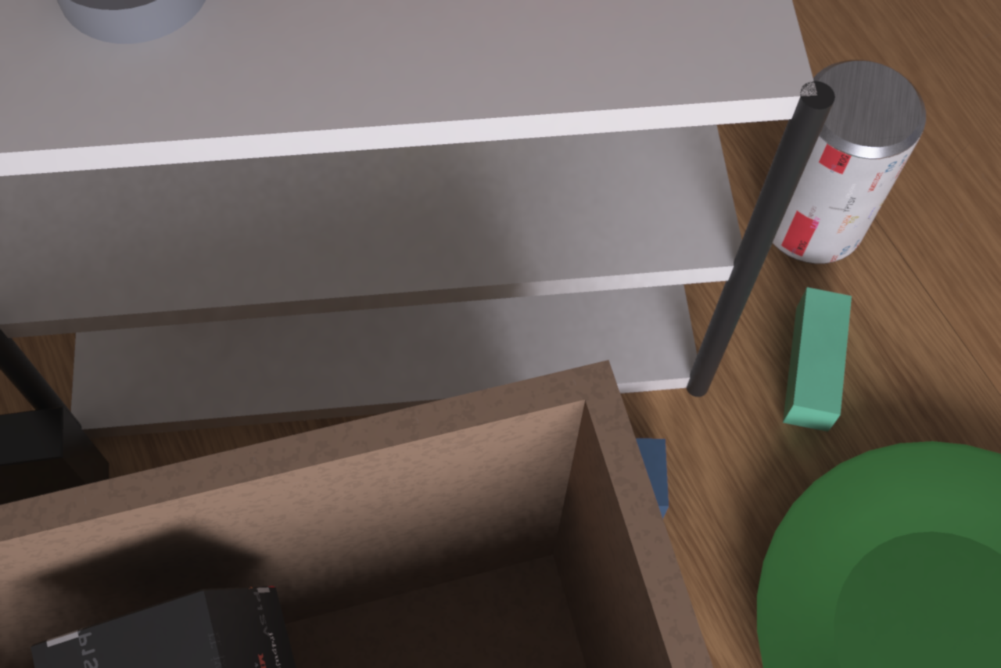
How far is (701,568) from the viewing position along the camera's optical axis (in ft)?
2.143

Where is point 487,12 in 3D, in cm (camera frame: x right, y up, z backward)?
(-0.5, 12.7, -46.8)

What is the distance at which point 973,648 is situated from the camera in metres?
0.632

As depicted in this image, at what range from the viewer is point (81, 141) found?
0.438 metres

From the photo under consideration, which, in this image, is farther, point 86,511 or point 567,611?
point 567,611

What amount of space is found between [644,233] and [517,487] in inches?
5.55

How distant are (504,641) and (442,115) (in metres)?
0.308

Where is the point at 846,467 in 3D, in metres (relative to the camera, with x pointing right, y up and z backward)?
(0.191, -0.074, -0.655)

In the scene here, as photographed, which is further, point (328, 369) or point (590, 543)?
point (328, 369)

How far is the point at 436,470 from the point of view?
0.484 meters

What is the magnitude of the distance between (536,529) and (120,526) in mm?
223

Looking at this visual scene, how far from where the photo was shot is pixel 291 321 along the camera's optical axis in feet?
2.296

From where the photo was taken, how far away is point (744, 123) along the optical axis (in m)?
0.786

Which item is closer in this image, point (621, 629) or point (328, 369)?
point (621, 629)

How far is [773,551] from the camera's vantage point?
0.633 m

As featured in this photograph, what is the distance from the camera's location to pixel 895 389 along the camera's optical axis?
2.306 ft

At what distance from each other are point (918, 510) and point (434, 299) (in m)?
0.303
